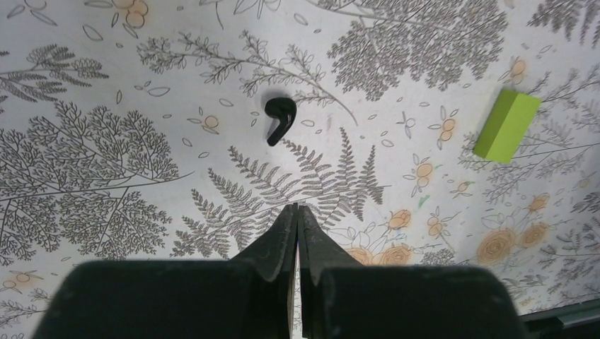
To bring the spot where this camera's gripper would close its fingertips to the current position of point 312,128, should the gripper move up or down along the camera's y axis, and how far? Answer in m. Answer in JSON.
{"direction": "up", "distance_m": 0.047}

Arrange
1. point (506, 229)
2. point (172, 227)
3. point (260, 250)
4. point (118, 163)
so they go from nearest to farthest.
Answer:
1. point (260, 250)
2. point (118, 163)
3. point (172, 227)
4. point (506, 229)

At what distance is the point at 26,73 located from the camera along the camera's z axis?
0.149 meters

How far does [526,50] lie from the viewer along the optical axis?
206 mm

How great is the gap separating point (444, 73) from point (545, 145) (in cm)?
12.2

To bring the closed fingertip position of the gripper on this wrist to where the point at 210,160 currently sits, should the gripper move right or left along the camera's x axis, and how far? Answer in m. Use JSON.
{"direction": "left", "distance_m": 0.054}

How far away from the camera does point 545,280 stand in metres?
0.325

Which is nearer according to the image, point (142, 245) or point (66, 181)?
point (66, 181)

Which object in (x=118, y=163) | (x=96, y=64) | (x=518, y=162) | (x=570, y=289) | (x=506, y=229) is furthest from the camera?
(x=570, y=289)

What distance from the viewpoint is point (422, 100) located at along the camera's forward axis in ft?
0.669

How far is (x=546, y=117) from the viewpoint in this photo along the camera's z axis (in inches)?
9.22

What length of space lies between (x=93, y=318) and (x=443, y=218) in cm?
26.4

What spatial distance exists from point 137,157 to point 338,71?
0.425ft

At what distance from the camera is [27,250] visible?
18.5 centimetres

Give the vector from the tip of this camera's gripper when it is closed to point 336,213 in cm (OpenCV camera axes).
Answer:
(2.8, 1.2, 7.7)

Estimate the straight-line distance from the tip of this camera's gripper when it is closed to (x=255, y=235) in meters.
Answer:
0.079

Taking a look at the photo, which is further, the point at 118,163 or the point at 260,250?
the point at 118,163

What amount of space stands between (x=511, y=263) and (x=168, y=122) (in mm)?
334

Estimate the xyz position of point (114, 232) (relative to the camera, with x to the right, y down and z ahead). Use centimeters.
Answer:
(-12.0, 3.8, 19.3)

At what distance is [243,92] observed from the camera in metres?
0.176

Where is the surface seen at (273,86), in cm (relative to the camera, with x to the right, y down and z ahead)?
(-1.6, -5.1, 17.8)

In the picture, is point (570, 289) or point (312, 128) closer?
point (312, 128)

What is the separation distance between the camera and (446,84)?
20.3cm

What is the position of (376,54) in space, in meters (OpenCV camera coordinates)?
(0.046, -0.072, 0.184)

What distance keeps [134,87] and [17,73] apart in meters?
0.052

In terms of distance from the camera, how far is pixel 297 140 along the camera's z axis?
0.195 metres

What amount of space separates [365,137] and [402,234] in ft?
0.315
